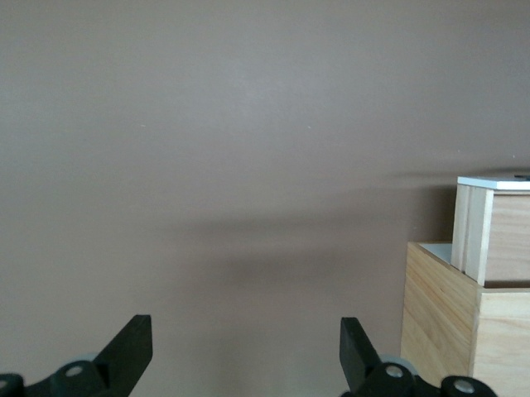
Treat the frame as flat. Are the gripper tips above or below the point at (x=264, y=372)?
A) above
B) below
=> A) above
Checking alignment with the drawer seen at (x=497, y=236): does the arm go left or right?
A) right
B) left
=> A) right
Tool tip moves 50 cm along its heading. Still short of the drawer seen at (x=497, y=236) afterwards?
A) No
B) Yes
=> A) No
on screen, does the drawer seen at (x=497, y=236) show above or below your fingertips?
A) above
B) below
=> A) above
